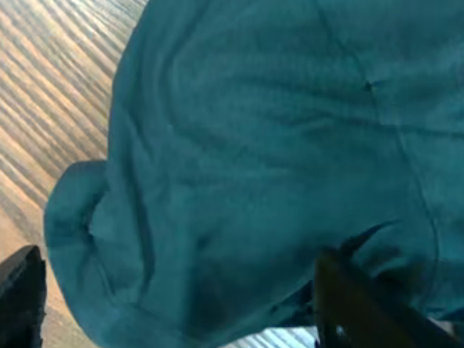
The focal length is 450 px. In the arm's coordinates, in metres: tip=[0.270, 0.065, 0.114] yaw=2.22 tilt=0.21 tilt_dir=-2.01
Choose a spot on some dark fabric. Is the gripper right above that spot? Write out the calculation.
Dark fabric: pixel (370, 79)
Spot straight below the gripper: (205, 110)
Gap right in the image ≈ 0.075 m
Gap up in the image ≈ 0.017 m
Image right, in the arm's axes = (cos(yaw), sin(yaw)) = (cos(2.22), sin(2.22)) = (-0.605, 0.797)
Image up, in the arm's axes = (-sin(yaw), cos(yaw)) = (-0.797, -0.605)
Move = gap right · image right + gap up · image up = 0.075 · (-0.605, 0.797) + 0.017 · (-0.797, -0.605) = (-0.059, 0.049) m
Target = tip + move = (0.270, 0.065) + (-0.059, 0.049) = (0.211, 0.114) m
Distance to move = √((-0.059)² + 0.049²) = 0.077 m
Lined up (within 0.02 m)? 0.077 ≥ 0.02, so no
